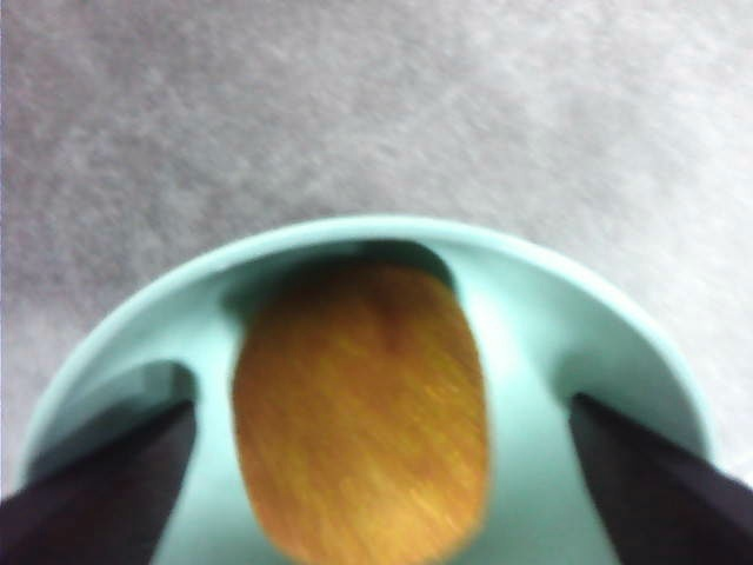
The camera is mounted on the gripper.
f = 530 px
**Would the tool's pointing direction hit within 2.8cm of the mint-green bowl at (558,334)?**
Nope

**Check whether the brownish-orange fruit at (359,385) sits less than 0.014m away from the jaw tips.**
Nope

